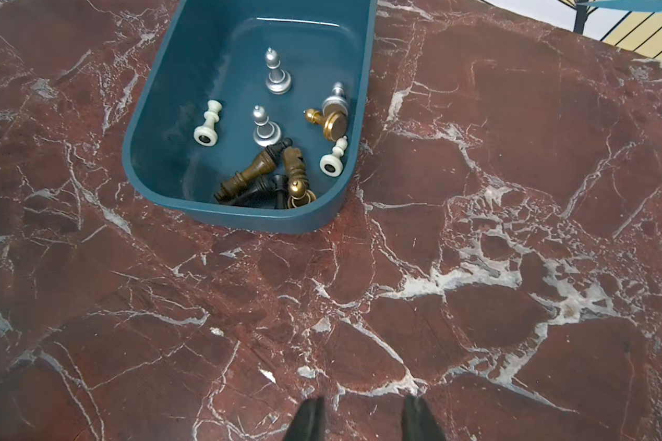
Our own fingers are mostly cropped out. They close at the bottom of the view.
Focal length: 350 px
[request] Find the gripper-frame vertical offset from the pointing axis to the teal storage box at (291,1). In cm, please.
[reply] Estimate: 10.9 cm up.
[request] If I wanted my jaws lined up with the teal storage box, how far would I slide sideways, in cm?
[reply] About 7.3 cm to the left, I think.
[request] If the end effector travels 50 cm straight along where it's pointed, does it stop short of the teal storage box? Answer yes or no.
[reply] no
